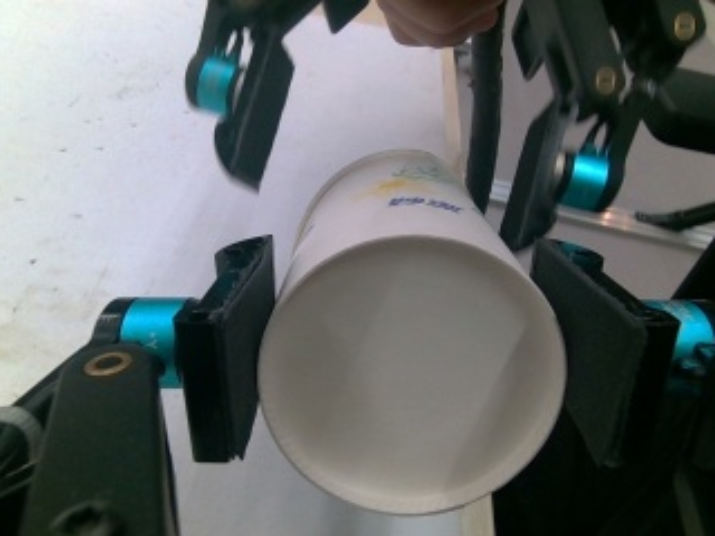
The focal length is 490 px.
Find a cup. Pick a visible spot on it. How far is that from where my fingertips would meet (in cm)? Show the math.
Where the fingertips would meet: pixel (401, 299), depth ≈ 11.4 cm
Cup: pixel (414, 367), depth ≈ 8.4 cm
Forward = object depth − fingertip depth = 8.4 − 11.4 = -3.0 cm
Right of the fingertips ≈ 0.0 cm
Down from the fingertips ≈ 1.0 cm
Straight-line distance = √(forward² + right² + down²) = √((-3.0)² + 0.0² + 1.0²) = 3.2 cm
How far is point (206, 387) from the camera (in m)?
0.076
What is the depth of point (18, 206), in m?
0.244
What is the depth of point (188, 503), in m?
0.170
